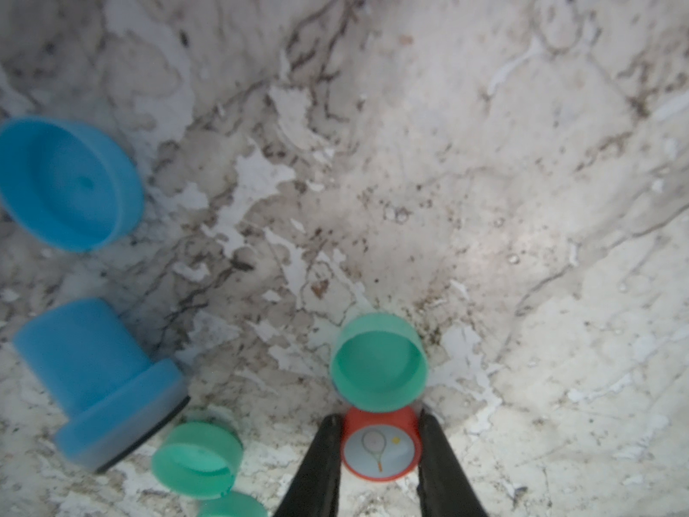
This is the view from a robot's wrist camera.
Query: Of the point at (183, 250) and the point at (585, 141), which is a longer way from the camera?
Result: The point at (183, 250)
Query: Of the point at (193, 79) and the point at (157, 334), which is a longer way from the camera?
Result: The point at (157, 334)
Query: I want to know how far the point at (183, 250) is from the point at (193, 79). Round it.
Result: 0.04m
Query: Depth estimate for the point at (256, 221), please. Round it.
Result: 0.07m
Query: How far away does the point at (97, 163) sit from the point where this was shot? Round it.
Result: 0.07m
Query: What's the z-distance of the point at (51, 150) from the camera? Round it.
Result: 0.07m
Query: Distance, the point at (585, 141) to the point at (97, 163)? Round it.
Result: 0.11m
